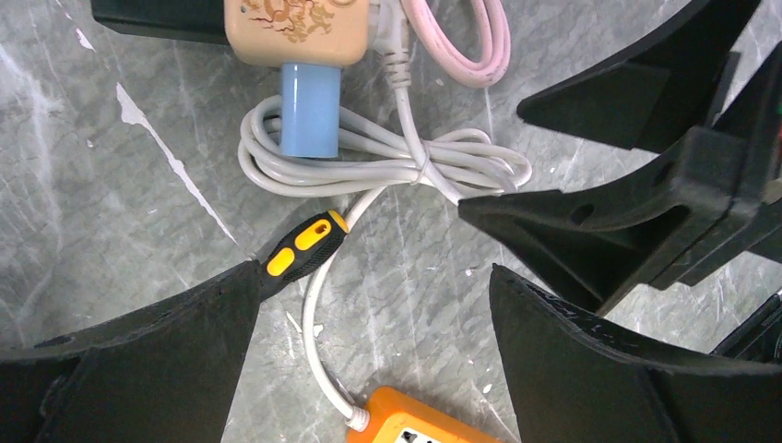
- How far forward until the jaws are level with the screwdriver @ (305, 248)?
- 4.8 cm
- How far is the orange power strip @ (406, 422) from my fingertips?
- 15.0 cm
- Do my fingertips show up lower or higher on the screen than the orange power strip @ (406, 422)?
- Higher
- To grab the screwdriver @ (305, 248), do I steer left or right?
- Left
